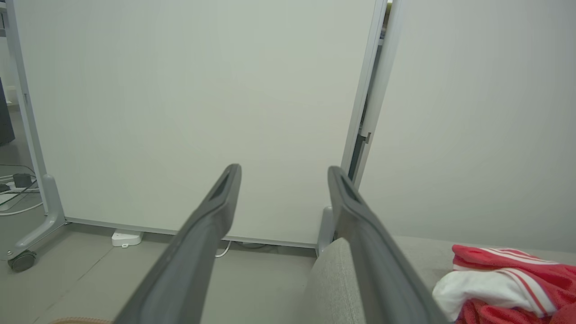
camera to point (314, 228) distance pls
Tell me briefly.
Measured from the camera, point (314, 228) is 77.1 centimeters away.
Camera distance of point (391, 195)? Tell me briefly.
Point (391, 195) lies at roughly 72.0 centimeters from the camera.
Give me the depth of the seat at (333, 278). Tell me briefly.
Looking through the camera, the seat at (333, 278) is about 36.6 centimeters away.
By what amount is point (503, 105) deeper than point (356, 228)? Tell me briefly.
The front-to-back separation from point (356, 228) back to point (503, 105) is 53.2 centimeters.
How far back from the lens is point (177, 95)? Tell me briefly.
Point (177, 95) lies at roughly 61.5 centimeters from the camera.
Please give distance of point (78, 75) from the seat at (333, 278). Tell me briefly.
Going straight from point (78, 75) to the seat at (333, 278) covers 83.2 centimeters.
